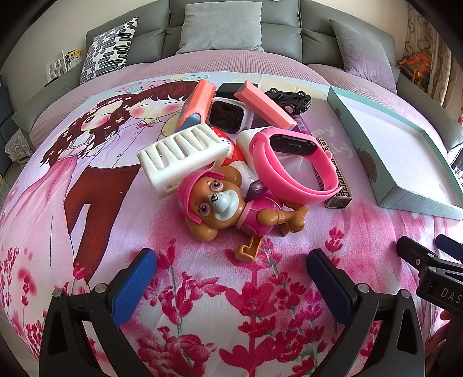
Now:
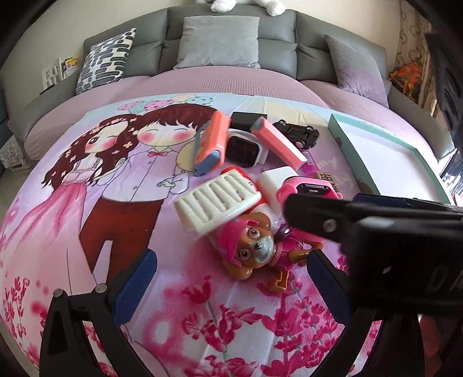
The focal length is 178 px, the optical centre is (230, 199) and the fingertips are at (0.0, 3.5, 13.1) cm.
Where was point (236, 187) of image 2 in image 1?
[201, 138]
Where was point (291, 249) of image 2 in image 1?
[263, 209]
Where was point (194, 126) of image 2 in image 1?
[185, 99]
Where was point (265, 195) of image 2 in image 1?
[243, 153]
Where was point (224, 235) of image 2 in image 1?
[182, 187]
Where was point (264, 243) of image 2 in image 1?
[224, 196]
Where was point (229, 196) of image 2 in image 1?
[190, 145]
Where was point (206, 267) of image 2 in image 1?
[173, 230]
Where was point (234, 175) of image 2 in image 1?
[200, 130]
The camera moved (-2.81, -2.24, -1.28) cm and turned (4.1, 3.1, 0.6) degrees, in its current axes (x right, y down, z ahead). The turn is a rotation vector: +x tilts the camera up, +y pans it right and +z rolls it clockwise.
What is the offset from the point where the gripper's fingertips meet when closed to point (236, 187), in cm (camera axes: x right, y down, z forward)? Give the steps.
Match in image 1: (201, 138)
Lens distortion: small
Without the rotation = (201, 138) rotated by (-4.1, -3.1, -0.6) degrees = (191, 152)
Parallax in x = 191 - 236 = -45 px
Pixels from centre = 191 - 230 = -39 px
Depth = (focal length × move right - pixels from centre × move ahead) / parallax = (178 × (-2.81) - (-39) × (-1.28)) / (-45) = (-500.18 - 49.92) / (-45) = -550.1 / (-45) = 12.2 cm
Right of the camera = (x - centre x) × depth / focal length = (236 - 230) × 12.2 / 178 = 0.4 cm
Down from the camera = (y - centre y) × depth / focal length = (187 - 199) × 12.2 / 178 = -0.8 cm
Offset = (right, down, depth) - fingertips = (0.4, -0.8, 12.2) - (0.0, 3.5, 13.1) = (0.4, -4.3, -0.9) cm
Would the fingertips close on that exact spot? no
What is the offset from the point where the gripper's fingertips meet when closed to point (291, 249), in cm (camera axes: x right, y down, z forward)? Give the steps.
Match in image 1: (263, 209)
Lens distortion: too large to triangulate
Estimated depth ≈ 11.4 cm
Right of the camera ≈ 4.2 cm
Down from the camera ≈ 3.4 cm
Offset = (right, down, depth) - fingertips = (4.2, 3.4, 11.4) - (0.0, 3.5, 13.1) = (4.2, -0.1, -1.7) cm
Would the fingertips close on that exact spot? maybe
